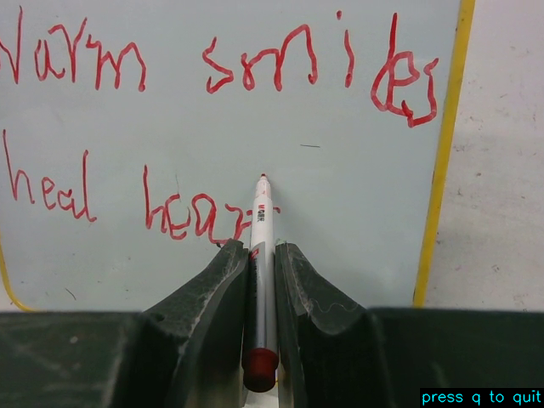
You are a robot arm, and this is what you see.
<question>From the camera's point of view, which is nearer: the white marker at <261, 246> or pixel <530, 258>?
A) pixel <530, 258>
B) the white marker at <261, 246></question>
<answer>B</answer>
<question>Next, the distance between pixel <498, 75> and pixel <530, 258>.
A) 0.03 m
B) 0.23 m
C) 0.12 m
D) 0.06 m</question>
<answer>B</answer>
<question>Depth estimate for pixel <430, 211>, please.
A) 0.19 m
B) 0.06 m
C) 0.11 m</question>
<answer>A</answer>
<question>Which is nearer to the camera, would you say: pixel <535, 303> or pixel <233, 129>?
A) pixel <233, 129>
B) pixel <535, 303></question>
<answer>A</answer>
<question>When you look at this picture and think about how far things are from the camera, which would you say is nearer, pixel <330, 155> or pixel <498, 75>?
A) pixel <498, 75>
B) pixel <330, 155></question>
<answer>B</answer>
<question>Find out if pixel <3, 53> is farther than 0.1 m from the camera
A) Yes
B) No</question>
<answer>A</answer>
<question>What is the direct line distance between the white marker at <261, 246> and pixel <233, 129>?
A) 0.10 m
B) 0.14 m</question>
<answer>A</answer>
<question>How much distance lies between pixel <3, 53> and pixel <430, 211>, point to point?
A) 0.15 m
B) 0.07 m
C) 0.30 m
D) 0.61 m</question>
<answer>C</answer>
